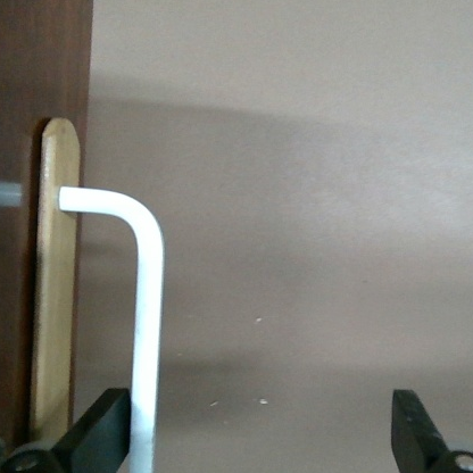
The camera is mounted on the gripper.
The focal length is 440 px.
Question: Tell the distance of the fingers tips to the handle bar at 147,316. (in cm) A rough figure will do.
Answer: 6 centimetres

